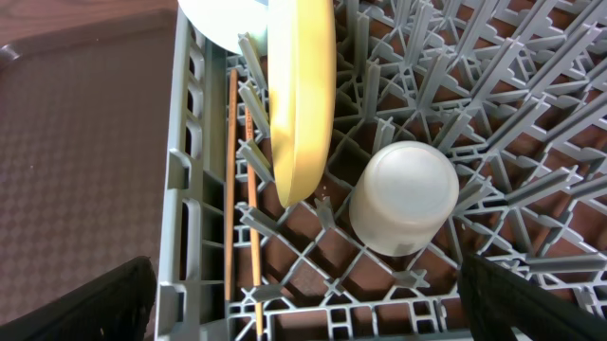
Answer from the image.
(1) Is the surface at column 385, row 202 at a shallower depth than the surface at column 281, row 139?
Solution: Yes.
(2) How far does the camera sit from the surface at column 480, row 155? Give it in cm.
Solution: It's roughly 28.3 cm from the lens.
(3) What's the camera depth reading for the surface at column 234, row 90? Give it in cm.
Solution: That's 34.5 cm.
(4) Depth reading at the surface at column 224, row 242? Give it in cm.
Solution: It's about 29.4 cm away.
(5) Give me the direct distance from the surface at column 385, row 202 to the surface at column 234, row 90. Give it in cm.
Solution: Just about 22.9 cm.
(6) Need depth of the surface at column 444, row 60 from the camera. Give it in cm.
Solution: About 23.9 cm.
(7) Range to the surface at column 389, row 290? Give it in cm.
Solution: Depth: 26.5 cm.
